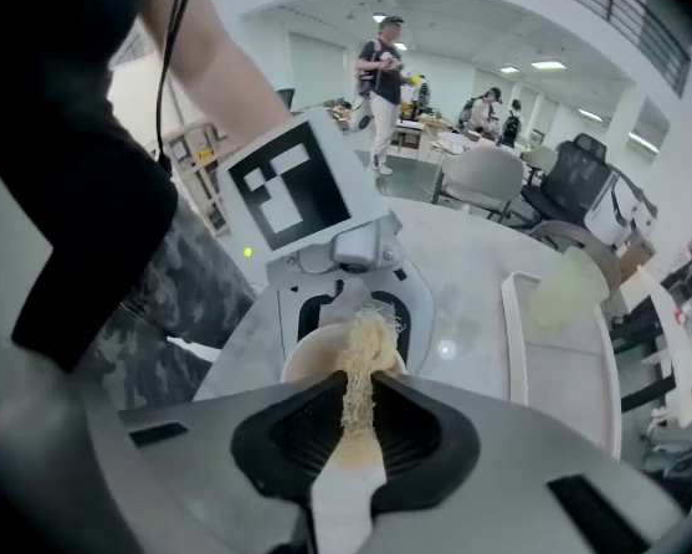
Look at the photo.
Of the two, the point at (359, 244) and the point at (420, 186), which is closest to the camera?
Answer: The point at (359, 244), I think.
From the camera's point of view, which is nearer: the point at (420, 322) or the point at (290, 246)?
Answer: The point at (290, 246) is nearer the lens.
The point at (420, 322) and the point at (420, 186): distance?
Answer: About 76.5 inches.
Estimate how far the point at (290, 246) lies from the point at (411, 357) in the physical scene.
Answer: I get 4.7 inches.
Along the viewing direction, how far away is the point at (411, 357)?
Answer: 5.3 inches or so.
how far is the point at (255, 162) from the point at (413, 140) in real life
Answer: It comes to 103.0 inches.
